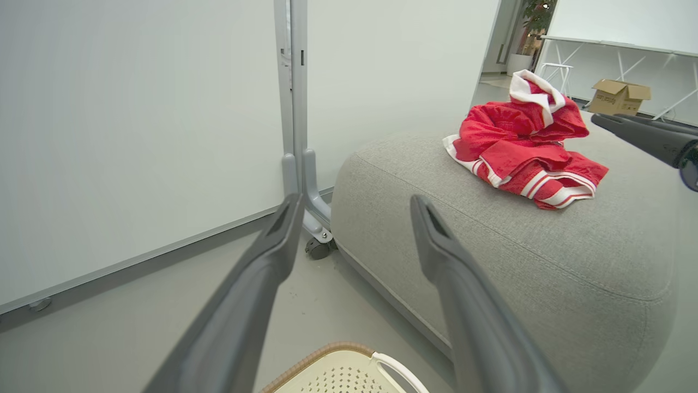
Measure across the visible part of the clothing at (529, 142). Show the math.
Real size ≈ 22.2 cm
Edges: (479, 105), (595, 192)
Apparent size = √((595 − 479)² + (192 − 105)²) = 145 px
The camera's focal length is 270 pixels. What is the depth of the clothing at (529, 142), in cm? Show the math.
Distance from the camera = focal length × real size / apparent size = 270 × 22.2 / 145 = 41.3 cm
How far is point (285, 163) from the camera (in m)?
0.748
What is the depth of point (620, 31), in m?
2.605
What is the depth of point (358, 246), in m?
0.563
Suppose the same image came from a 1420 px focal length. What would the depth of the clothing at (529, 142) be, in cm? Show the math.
Distance from the camera = focal length × real size / apparent size = 1420 × 22.2 / 145 = 217.4 cm
